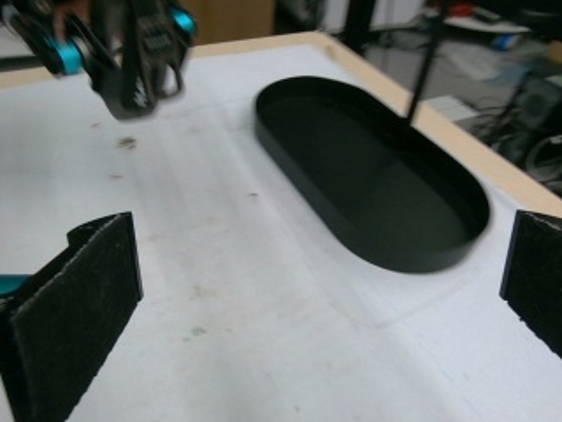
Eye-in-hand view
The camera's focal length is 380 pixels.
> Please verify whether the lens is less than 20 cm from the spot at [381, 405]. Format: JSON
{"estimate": false}
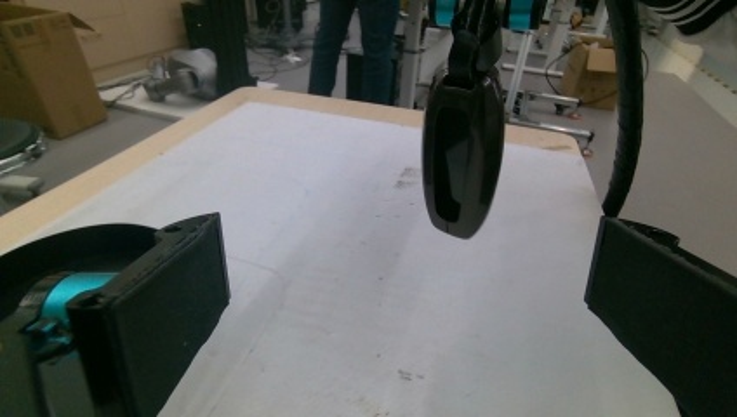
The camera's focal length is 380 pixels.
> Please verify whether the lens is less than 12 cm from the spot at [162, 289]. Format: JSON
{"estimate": true}
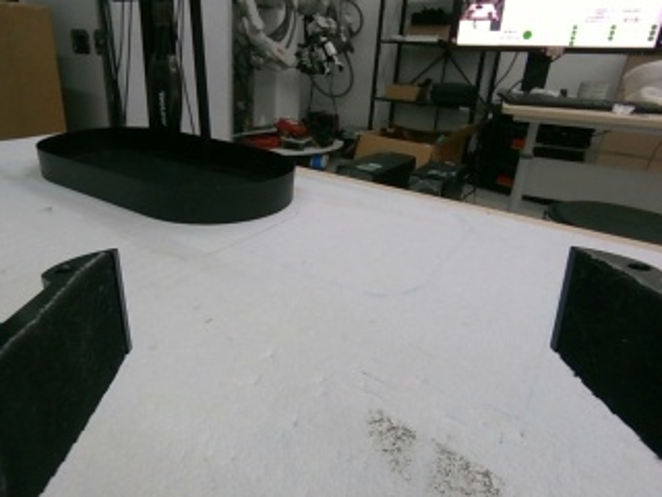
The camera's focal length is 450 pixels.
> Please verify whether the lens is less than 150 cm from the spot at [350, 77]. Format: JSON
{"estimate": false}
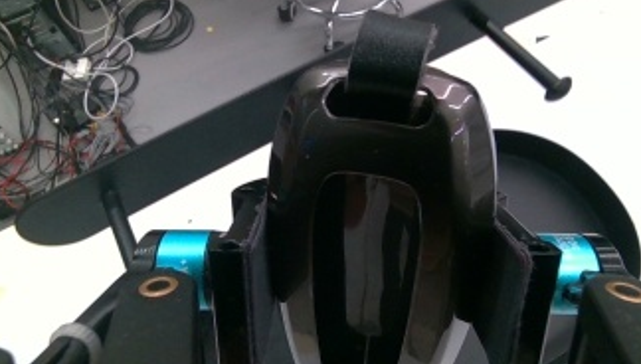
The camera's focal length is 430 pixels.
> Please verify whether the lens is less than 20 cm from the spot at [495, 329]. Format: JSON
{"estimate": true}
